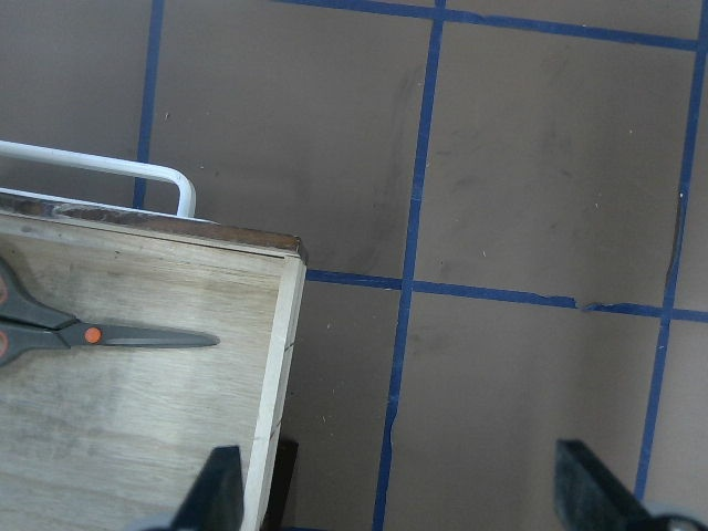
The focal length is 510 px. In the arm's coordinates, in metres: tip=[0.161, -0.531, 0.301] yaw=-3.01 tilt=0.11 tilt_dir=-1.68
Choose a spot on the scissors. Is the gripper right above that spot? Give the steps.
Scissors: pixel (30, 325)
Where the gripper would land: (364, 332)
Error right in the picture ≈ -0.224 m
Error up in the picture ≈ 0.024 m
Picture right, in the arm's axes = (cos(yaw), sin(yaw)) = (cos(-3.01), sin(-3.01)) = (-0.991, -0.131)
Picture up, in the arm's axes = (-sin(yaw), cos(yaw)) = (0.131, -0.991)
Move = error right * picture right + error up * picture up = -0.224 * (-0.991, -0.131) + 0.024 * (0.131, -0.991) = (0.225, 0.006) m
New position = tip + move = (0.161, -0.531) + (0.225, 0.006) = (0.386, -0.525) m
Length of the move = sqrt(0.225^2 + 0.006^2) = 0.225 m
Lined up (within 0.02 m)? 0.225 >= 0.02, so no
